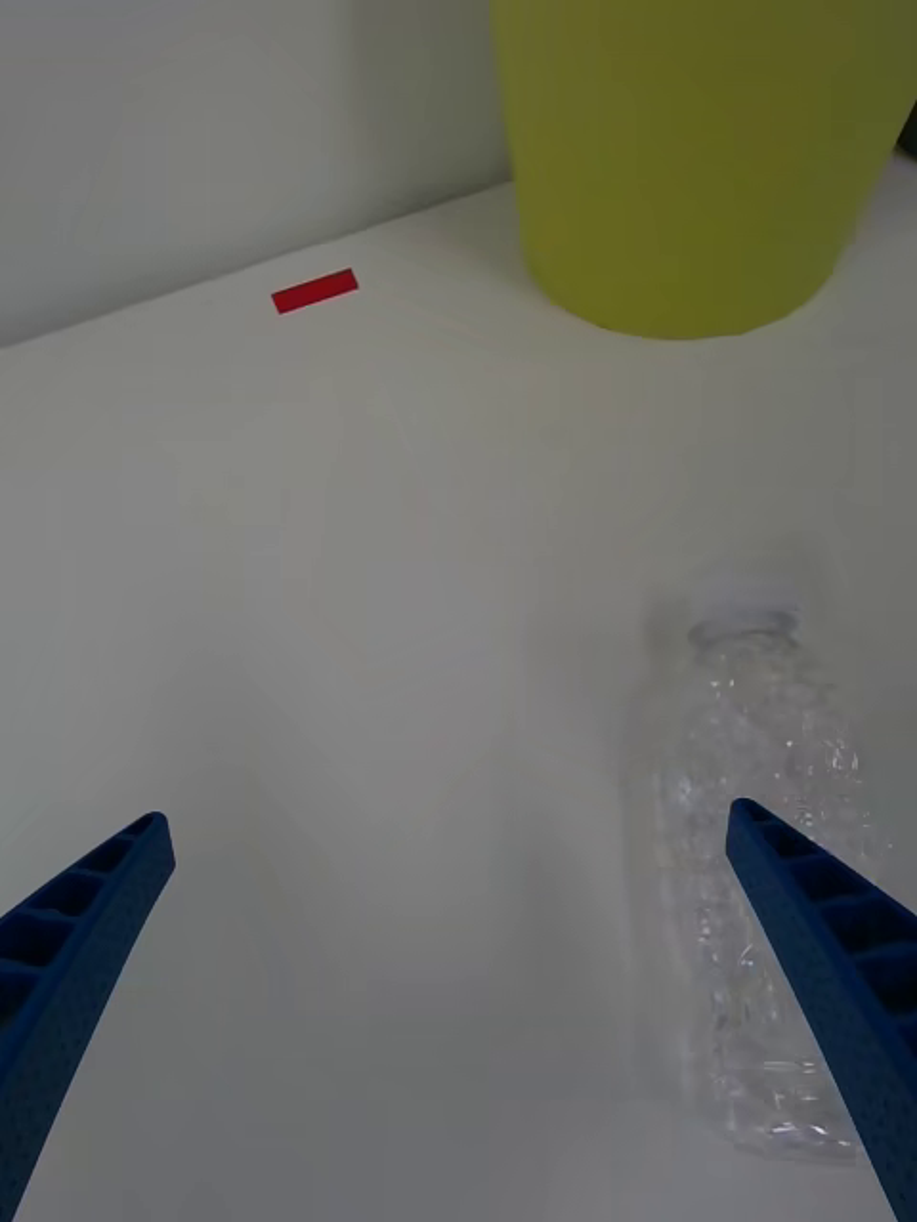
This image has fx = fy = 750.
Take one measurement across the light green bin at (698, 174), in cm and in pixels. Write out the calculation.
Real size ≈ 15.7 cm
Opposite edges: (512, 169), (881, 169)
Size in pixels = 881 - 512 = 369 px
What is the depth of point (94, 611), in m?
0.317
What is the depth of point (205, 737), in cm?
28.2
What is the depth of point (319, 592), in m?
0.310
